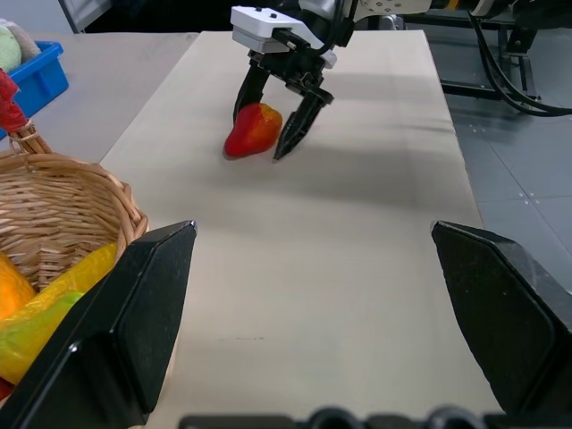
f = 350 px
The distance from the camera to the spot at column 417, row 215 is 0.312 metres.
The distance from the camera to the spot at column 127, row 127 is 0.446 metres.
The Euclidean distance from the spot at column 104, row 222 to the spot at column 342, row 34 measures 0.269 metres.
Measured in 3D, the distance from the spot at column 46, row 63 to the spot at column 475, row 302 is 0.581 metres.
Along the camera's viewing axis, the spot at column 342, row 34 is 0.334 metres out.
